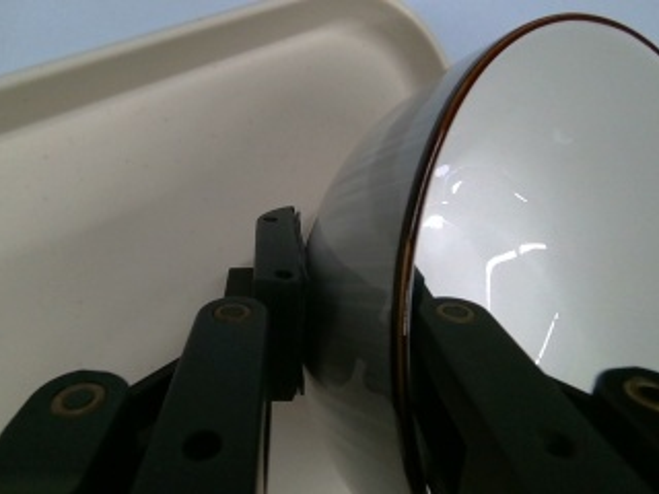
**Question:** Going by depth from the camera, is the spot at (x=159, y=383) the nearer one relative to the bowl at (x=561, y=206)?
**Answer:** yes

**Question:** Kindly provide the distance between the spot at (x=194, y=106) and the bowl at (x=561, y=206). Answer in cm. Digits only.
**Answer:** 11.4

**Question:** Which is further into the scene, the spot at (x=194, y=106) or the spot at (x=373, y=60)?
**Answer:** spot at (x=373, y=60)

